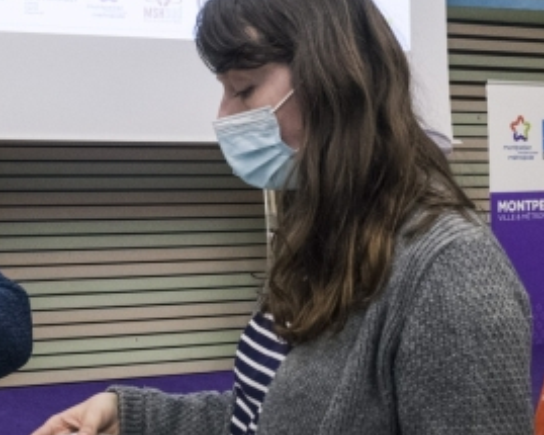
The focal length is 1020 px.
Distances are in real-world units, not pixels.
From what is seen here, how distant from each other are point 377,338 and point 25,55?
9.17ft

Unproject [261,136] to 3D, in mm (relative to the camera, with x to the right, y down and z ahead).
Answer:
(-15, -116, 1458)

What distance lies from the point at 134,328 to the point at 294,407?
141 inches

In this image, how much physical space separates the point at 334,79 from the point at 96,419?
0.63 metres

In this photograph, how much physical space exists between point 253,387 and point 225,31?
0.50 meters

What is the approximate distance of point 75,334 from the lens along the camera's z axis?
15.3 ft

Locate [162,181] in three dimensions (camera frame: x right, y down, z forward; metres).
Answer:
(-0.52, -0.17, 4.84)

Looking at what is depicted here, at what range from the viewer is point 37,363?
456cm

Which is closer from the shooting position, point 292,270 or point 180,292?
point 292,270

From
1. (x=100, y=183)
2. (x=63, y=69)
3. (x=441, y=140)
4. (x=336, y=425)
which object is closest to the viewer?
(x=336, y=425)

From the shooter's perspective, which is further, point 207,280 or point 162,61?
point 207,280

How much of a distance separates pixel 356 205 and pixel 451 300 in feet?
0.62

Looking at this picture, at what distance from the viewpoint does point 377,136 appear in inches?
52.3

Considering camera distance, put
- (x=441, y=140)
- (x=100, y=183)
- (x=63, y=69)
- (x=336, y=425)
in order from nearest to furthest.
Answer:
(x=336, y=425) < (x=441, y=140) < (x=63, y=69) < (x=100, y=183)

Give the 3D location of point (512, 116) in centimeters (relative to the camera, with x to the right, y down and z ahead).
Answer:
(117, -49, 498)

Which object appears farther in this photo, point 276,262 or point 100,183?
point 100,183

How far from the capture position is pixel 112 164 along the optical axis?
471 centimetres

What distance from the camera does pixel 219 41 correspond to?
1.42 m

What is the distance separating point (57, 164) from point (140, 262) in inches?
24.9

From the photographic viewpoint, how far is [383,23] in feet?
4.55

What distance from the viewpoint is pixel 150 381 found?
479cm

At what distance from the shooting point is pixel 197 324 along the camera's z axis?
500cm

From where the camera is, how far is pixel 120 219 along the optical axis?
476 cm
